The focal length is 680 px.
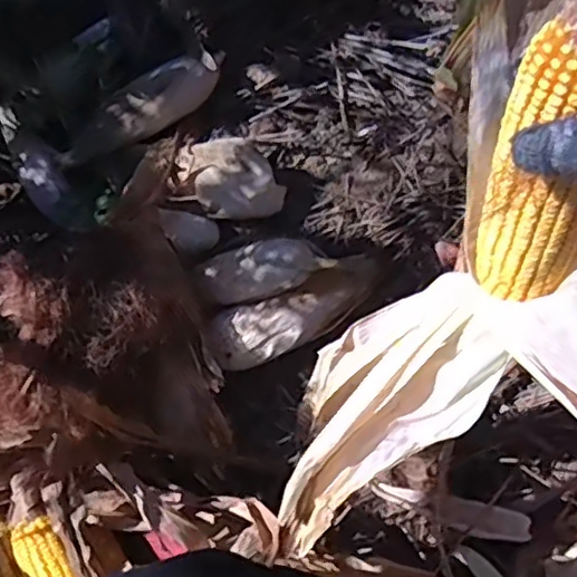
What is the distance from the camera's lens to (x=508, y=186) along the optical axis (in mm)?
393

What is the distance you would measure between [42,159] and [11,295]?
21.0 cm

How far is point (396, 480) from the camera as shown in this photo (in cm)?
73.1

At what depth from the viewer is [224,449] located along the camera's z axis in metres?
0.72

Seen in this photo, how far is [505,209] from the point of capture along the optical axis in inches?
15.88

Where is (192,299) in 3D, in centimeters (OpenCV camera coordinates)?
(-10.1, 1.2, 72.1)

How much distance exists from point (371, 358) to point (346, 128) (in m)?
0.37

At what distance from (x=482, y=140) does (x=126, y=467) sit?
42.2cm

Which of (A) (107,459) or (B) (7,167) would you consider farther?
(B) (7,167)

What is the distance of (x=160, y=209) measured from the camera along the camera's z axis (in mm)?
727

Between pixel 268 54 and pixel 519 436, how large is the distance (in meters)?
0.53

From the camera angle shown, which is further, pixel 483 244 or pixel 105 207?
pixel 105 207

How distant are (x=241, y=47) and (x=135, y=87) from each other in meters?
0.16

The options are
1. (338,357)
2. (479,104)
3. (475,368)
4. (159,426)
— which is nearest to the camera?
(479,104)

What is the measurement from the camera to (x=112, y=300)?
0.64 metres

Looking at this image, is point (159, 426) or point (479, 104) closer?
point (479, 104)

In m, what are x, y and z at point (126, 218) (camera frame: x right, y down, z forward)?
(-0.164, -0.071, 0.696)

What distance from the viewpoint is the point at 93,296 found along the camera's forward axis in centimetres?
63.1

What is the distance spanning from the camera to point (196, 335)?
0.70 m

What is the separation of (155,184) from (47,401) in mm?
255

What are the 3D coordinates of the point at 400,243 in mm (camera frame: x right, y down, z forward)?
(130, -52, 791)

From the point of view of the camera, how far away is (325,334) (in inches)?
29.63

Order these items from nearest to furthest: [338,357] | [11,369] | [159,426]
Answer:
[338,357]
[11,369]
[159,426]
